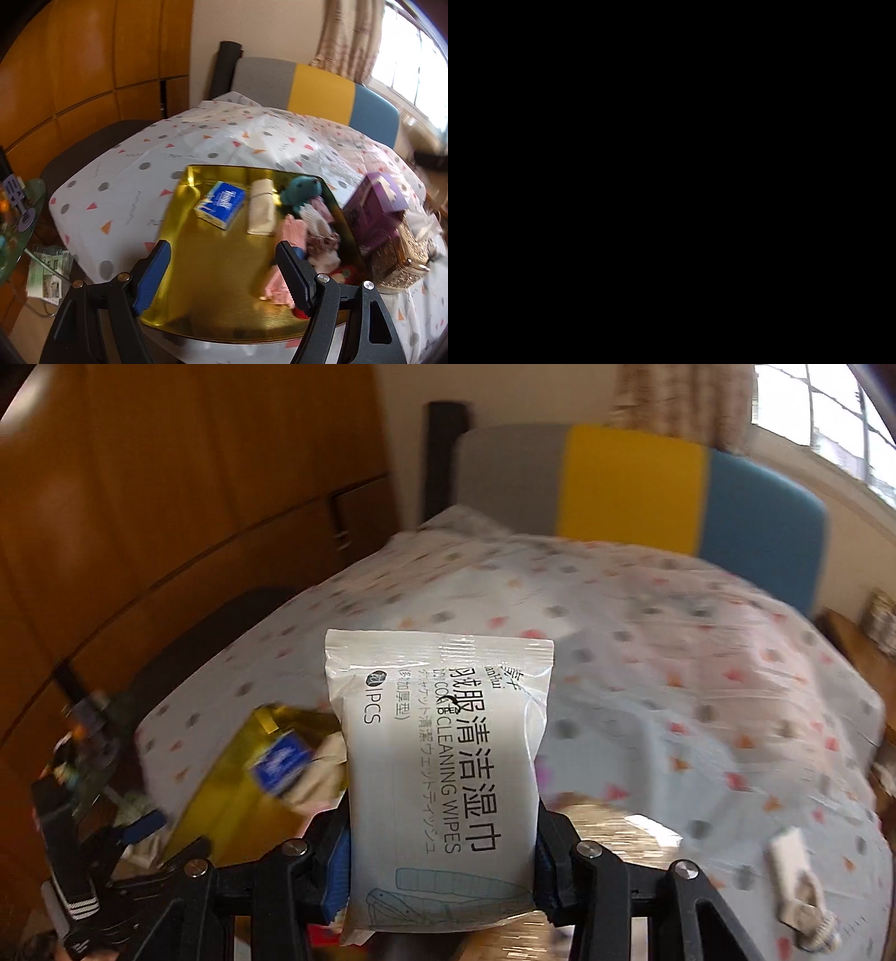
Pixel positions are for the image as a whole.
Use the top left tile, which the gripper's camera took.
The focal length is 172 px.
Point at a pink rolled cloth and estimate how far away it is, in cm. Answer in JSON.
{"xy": [294, 229], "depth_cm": 21.8}
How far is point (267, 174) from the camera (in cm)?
32.2
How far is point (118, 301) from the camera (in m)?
0.05
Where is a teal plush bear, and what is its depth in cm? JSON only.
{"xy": [301, 190], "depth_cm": 27.4}
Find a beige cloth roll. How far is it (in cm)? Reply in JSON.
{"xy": [262, 210], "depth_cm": 25.9}
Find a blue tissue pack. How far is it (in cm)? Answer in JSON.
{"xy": [220, 204], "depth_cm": 26.7}
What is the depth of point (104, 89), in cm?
61.9
